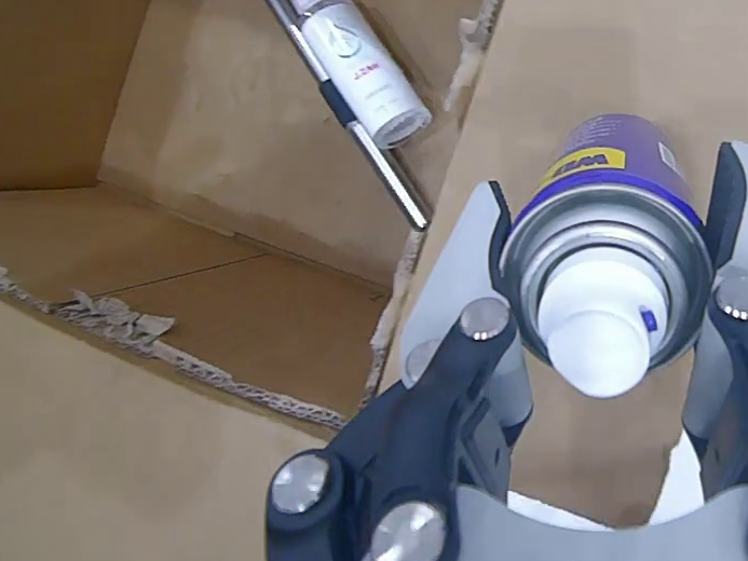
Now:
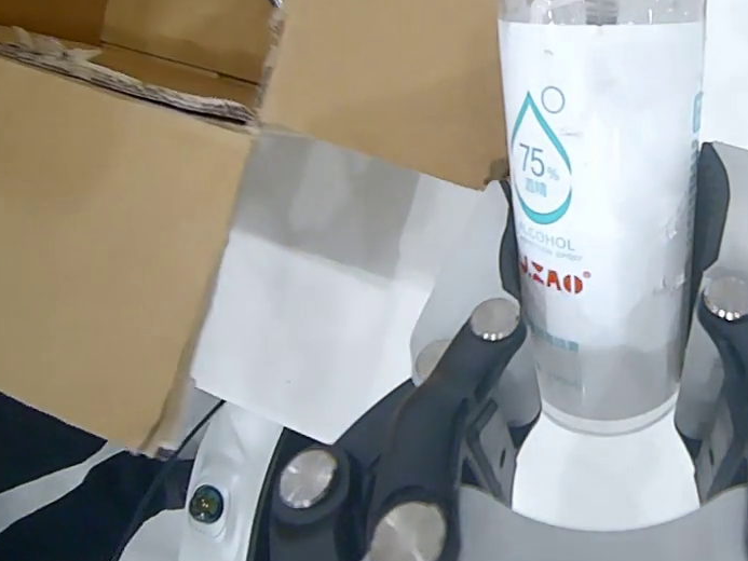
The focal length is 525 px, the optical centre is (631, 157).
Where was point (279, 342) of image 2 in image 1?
hidden
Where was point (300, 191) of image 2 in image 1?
hidden
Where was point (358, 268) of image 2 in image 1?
hidden
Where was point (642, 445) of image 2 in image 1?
out of view
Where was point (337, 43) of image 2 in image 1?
hidden
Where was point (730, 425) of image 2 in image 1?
on the gripper
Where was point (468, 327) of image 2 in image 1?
on the gripper
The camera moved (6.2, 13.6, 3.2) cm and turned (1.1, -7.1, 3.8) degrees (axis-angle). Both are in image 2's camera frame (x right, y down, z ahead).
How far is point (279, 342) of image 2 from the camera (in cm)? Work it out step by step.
Match in image 1: hidden, so can't triangulate
Estimated depth ≈ 36.2 cm
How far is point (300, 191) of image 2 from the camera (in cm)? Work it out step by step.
Match in image 1: hidden, so can't triangulate
Estimated depth ≈ 36.4 cm
